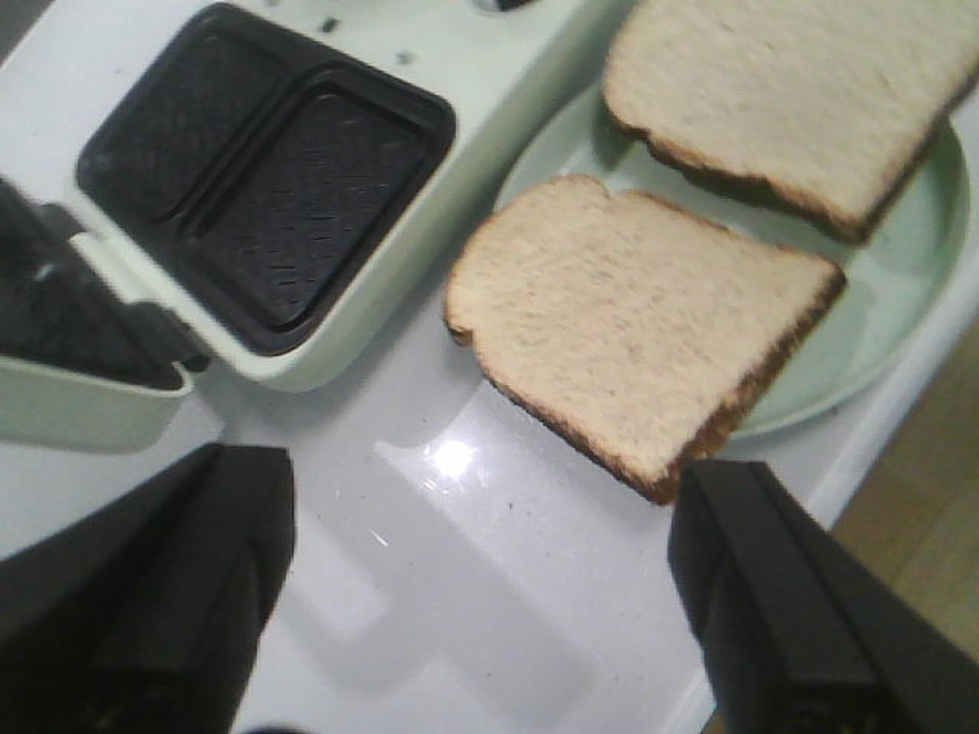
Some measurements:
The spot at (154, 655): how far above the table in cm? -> 22.7 cm
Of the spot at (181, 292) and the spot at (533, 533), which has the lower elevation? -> The spot at (533, 533)
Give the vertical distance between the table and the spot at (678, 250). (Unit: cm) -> 1.5 cm
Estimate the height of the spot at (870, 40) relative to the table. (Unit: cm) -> 3.6 cm
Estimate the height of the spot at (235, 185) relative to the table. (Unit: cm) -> 5.8 cm
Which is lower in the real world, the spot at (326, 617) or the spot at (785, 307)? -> The spot at (326, 617)
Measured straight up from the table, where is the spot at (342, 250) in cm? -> 5.7 cm
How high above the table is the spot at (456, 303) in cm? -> 3.8 cm
